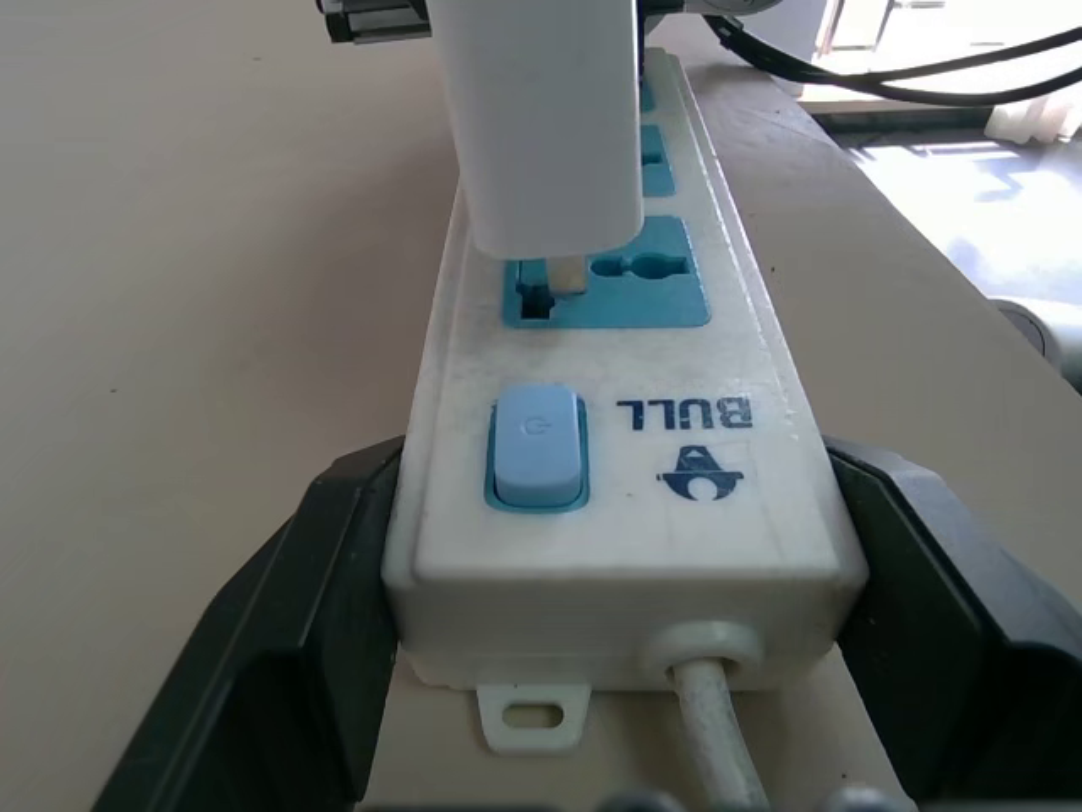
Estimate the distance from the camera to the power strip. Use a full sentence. From where the picture was taken, the power strip is about 9 cm away.
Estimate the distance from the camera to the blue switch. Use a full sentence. From where the picture was taken, the blue switch is about 8 cm away.
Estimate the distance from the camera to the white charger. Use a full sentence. From where the picture was taken, the white charger is about 7 cm away.
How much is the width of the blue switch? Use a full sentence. Edge to edge, the blue switch spans 1 cm.
